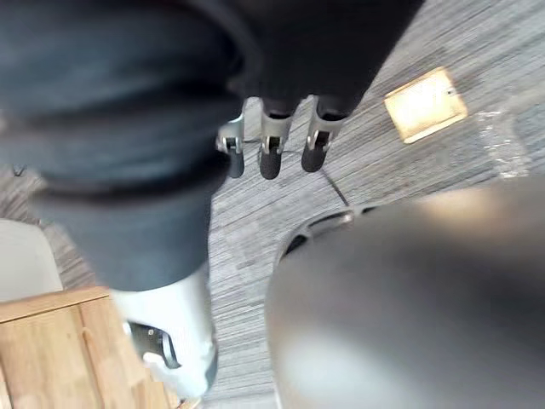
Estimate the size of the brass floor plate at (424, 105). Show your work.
Actual size ≈ 11.9 cm
Edge pixels: (412, 81), (437, 130)
Size in pixels = √((437 − 412)² + (130 − 81)²) = 55 px
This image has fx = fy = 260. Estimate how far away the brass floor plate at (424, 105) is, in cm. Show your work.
Distance from the camera = focal length × actual size ÷ size in pixels = 260 × 11.9 ÷ 55 = 56.3 cm
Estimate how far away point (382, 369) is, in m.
0.072
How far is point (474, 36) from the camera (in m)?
0.503
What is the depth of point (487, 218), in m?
0.091
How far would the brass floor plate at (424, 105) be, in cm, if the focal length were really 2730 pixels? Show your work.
Distance from the camera = focal length × actual size ÷ size in pixels = 2730 × 11.9 ÷ 55 = 590.7 cm
